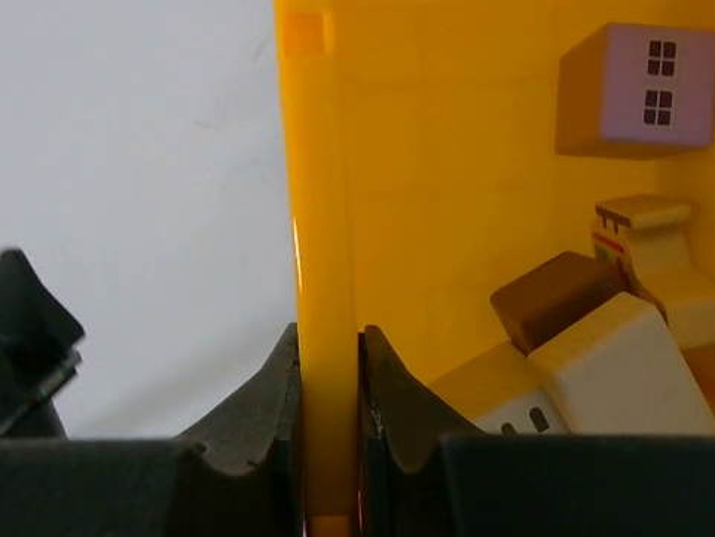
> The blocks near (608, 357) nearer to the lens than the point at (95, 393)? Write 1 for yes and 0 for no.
1
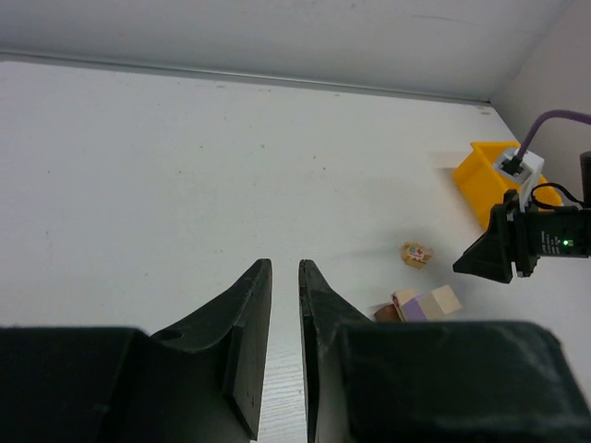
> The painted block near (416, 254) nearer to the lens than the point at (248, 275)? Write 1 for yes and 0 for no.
0
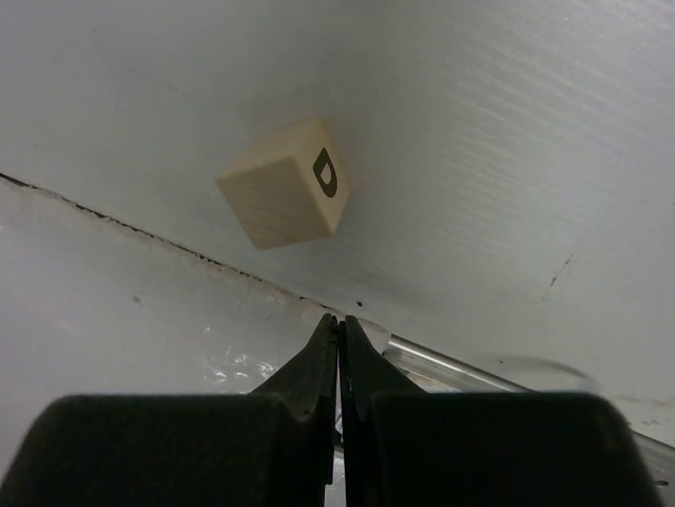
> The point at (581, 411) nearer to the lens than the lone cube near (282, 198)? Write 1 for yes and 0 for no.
1
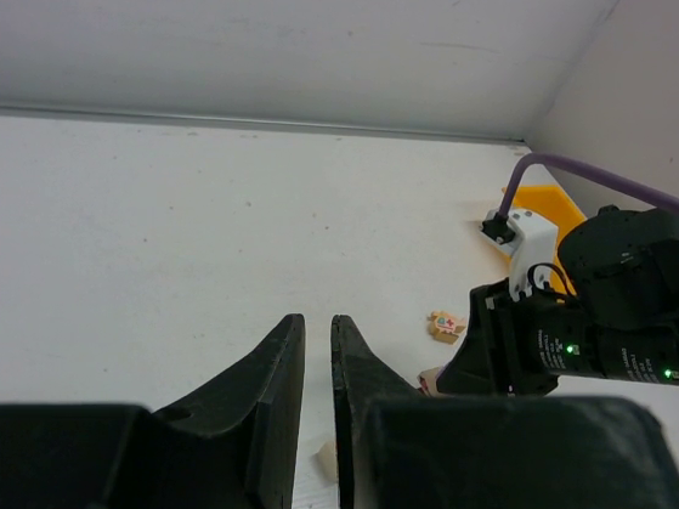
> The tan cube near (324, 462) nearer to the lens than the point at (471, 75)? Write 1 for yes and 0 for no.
1
